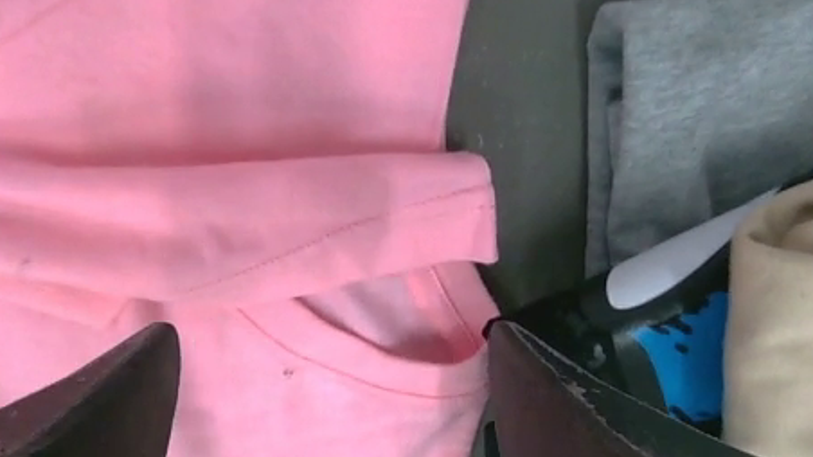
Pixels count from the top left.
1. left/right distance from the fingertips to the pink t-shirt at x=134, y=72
For the pink t-shirt at x=134, y=72: 60 millimeters to the left.
